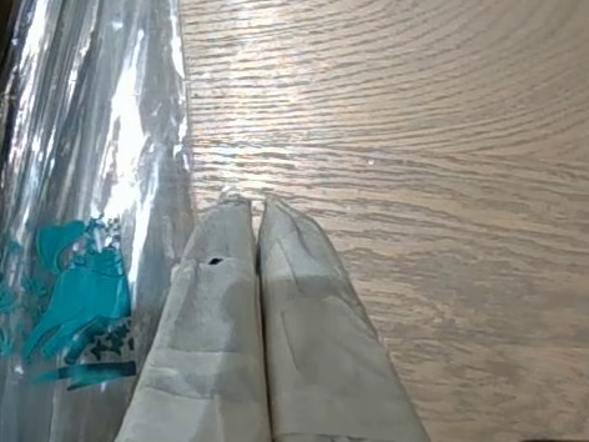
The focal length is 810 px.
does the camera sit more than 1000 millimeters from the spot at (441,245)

No

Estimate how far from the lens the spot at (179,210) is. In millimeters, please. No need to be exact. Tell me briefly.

518 millimeters.

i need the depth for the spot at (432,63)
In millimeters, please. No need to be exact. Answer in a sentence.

It's roughly 585 millimeters from the lens.

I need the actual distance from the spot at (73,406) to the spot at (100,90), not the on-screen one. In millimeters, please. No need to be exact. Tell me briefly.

approx 198 millimeters

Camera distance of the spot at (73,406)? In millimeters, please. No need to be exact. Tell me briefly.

Somewhere near 452 millimeters.

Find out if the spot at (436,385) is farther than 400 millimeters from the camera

Yes

